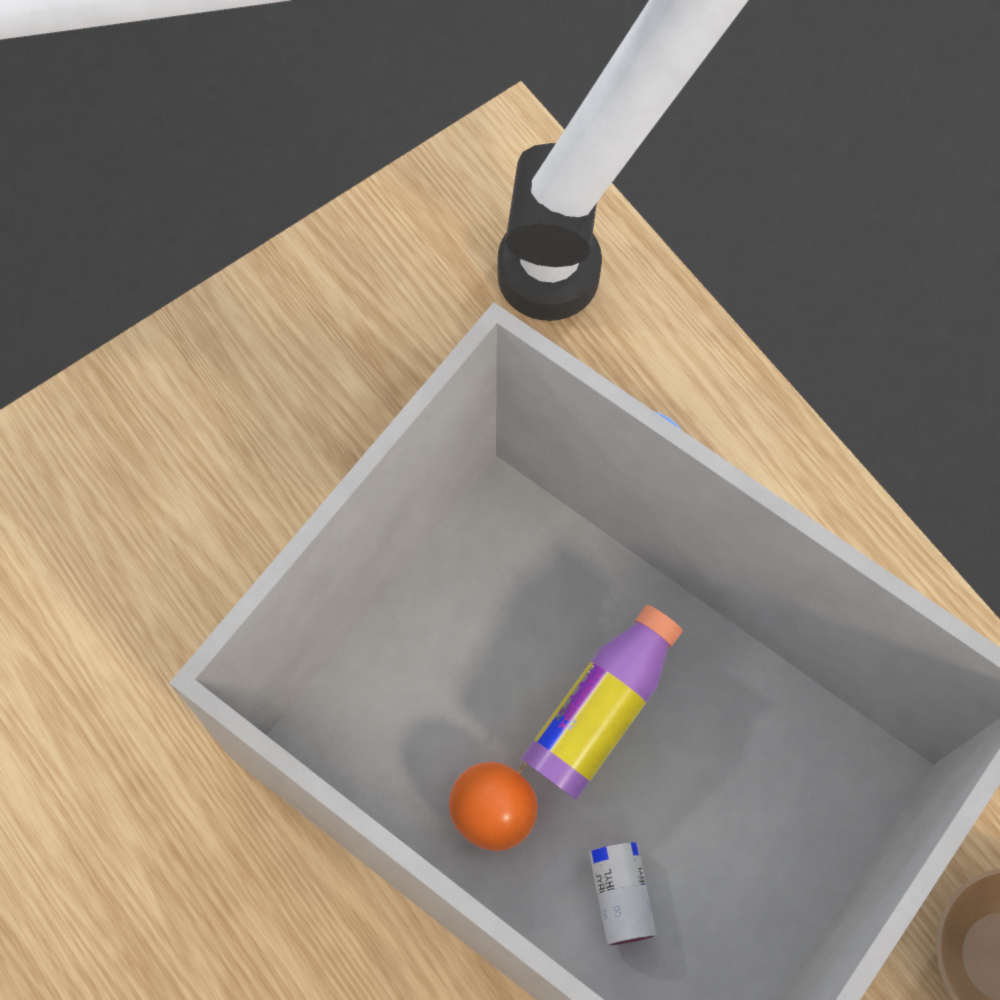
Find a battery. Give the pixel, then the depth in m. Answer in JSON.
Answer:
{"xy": [622, 893], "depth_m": 1.017}

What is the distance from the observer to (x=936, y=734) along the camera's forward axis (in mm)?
1030

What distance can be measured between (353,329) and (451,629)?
0.250 meters

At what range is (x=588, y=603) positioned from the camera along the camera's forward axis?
3.671 feet

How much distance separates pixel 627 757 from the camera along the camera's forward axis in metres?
1.081

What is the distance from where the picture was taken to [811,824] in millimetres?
1066

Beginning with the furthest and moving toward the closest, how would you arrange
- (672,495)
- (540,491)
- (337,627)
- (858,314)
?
1. (858,314)
2. (540,491)
3. (337,627)
4. (672,495)

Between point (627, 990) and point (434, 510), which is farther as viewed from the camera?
point (434, 510)

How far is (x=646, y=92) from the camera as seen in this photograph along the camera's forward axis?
3.069 ft

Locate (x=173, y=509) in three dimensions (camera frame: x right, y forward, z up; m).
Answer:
(-0.239, 1.145, -0.007)

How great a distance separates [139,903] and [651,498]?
43.6 cm

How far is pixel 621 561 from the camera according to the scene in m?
1.130

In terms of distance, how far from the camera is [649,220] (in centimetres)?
229.6

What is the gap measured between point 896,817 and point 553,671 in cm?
25.4

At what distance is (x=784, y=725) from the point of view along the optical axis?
1.089m

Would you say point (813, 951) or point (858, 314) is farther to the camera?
point (858, 314)

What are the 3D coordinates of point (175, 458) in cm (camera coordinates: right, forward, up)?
(-24.0, 115.9, 3.1)

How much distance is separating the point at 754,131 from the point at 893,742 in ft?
4.791
